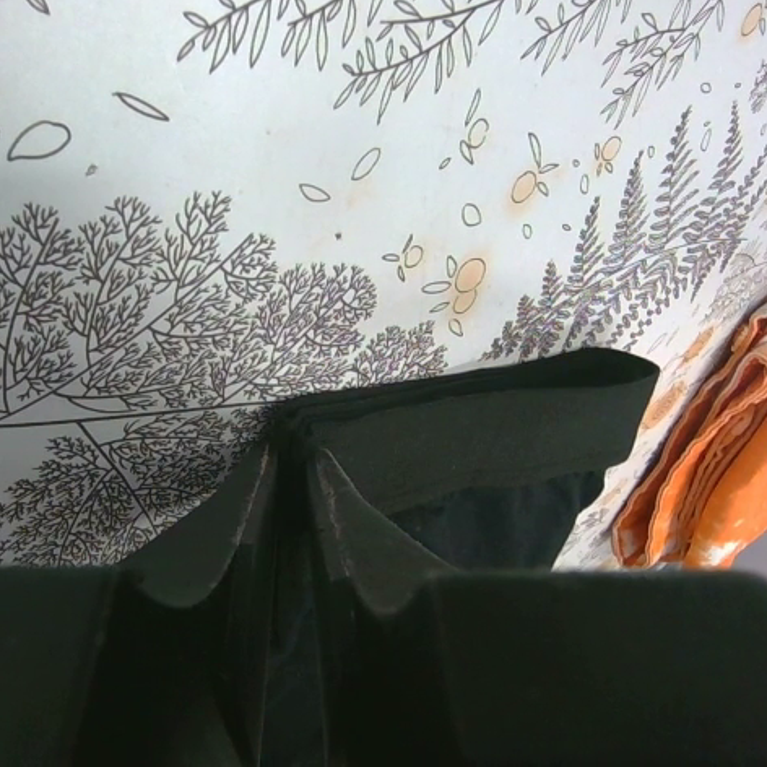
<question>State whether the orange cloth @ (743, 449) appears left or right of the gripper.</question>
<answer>Right.</answer>
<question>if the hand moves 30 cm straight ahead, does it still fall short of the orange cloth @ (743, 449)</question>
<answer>No.</answer>
